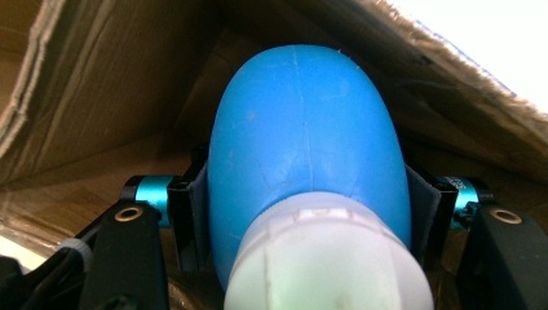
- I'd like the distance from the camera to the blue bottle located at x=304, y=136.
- Around 82 millimeters.
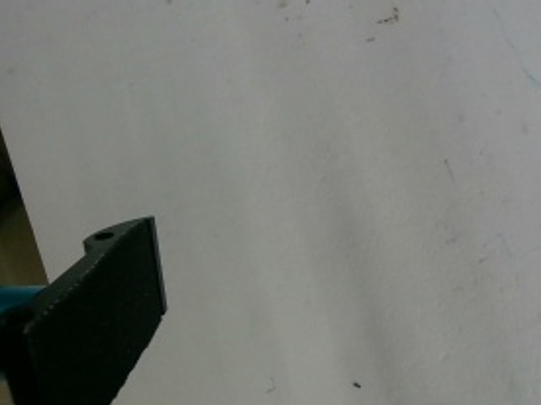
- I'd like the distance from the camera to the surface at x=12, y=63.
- Around 274 millimeters.
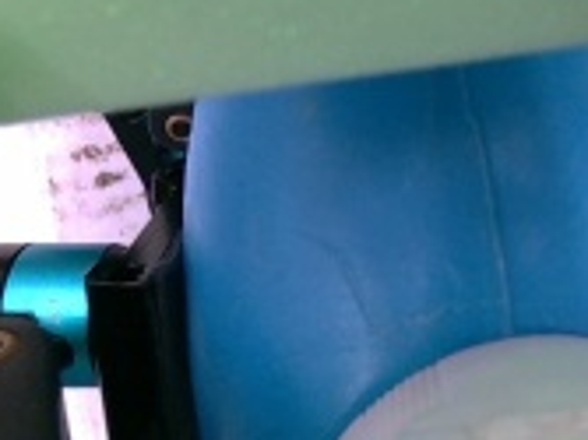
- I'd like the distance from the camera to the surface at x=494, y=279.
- Around 69 millimeters.
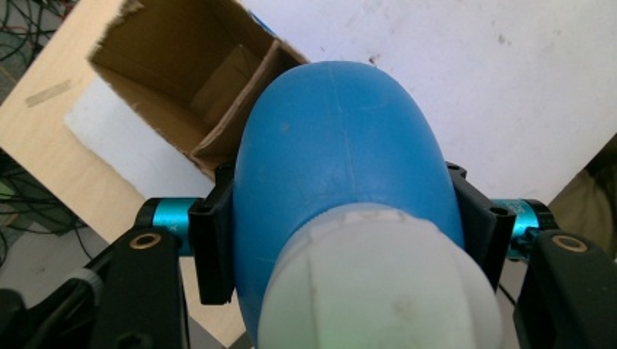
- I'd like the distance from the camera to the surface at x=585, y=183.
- Around 472 millimeters.
